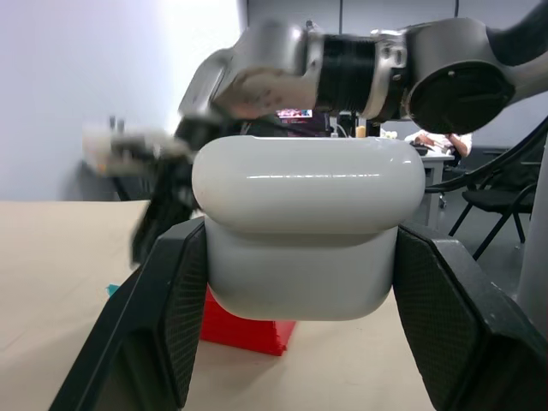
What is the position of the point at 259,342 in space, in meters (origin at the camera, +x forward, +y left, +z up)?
(0.280, 0.011, -0.114)

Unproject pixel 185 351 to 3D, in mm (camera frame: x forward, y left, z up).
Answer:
(69, 18, -30)

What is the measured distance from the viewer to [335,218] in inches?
3.01

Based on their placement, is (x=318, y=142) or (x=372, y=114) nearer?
(x=318, y=142)

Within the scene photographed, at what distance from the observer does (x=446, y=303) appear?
6.5cm

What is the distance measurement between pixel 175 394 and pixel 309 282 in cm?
3.9

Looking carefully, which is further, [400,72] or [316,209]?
[400,72]

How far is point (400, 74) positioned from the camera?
9.75 inches

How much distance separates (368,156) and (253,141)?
2.7cm

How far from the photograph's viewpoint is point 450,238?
7.8cm

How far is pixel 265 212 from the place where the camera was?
7.5 centimetres

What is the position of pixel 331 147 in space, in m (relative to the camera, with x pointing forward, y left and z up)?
(0.080, -0.014, 0.014)

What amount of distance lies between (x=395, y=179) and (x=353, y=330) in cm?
28.3

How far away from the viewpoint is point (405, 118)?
0.270 metres

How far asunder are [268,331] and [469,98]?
233 millimetres

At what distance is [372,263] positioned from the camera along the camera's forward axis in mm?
85

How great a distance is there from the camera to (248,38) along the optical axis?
0.825 feet

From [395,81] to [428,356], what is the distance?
22.4 centimetres

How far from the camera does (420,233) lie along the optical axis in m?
0.081

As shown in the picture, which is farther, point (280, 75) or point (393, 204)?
point (280, 75)

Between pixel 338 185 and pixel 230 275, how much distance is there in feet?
0.116
